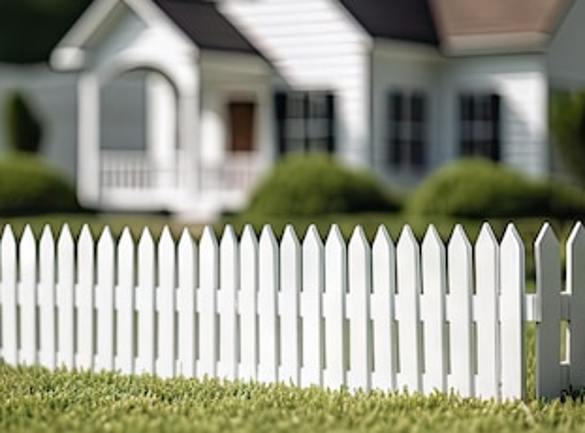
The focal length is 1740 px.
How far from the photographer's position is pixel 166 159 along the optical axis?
2860 centimetres

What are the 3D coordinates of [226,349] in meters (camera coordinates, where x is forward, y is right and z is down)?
(10.83, -0.41, 0.82)

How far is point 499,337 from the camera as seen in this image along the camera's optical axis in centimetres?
972

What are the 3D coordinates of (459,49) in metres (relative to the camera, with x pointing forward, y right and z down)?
(28.16, 2.70, -2.69)

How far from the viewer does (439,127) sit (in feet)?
94.2

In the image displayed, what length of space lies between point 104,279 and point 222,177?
16.1 metres

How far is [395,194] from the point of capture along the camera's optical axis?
25757 millimetres

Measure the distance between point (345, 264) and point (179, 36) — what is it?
651 inches

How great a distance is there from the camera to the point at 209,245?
35.6ft

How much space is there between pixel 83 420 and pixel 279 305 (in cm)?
209

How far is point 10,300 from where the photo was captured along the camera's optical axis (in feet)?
39.7

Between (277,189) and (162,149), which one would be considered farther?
(162,149)

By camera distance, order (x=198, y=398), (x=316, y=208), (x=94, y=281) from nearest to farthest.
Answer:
1. (x=198, y=398)
2. (x=94, y=281)
3. (x=316, y=208)

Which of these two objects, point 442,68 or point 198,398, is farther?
point 442,68

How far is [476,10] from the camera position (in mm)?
28596

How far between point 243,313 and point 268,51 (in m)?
17.6

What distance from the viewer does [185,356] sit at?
436 inches

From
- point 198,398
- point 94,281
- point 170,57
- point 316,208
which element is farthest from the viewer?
point 170,57

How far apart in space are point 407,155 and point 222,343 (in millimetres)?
17690

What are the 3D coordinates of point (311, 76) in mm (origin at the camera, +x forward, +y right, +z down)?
(27698, 299, -2228)

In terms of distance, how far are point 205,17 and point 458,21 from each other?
4.17 meters

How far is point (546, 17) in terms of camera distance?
27.5m

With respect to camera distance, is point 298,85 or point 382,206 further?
point 298,85
